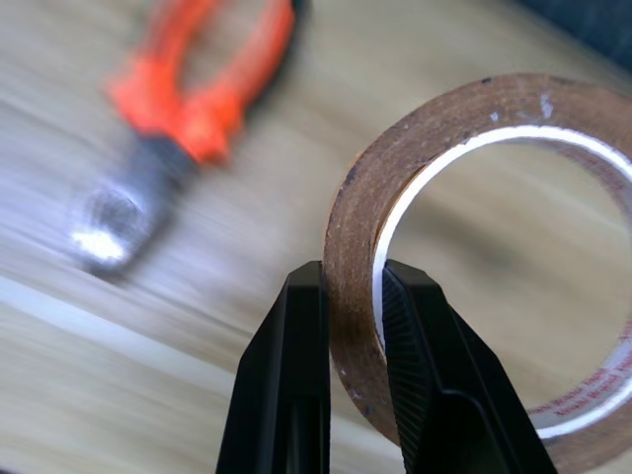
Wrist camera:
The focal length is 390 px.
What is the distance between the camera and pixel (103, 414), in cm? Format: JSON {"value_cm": 14.4}
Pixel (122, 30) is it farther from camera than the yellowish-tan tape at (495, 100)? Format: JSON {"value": true}
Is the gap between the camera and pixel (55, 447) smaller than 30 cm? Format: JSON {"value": true}
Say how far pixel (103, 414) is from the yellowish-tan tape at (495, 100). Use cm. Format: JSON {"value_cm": 16.7}
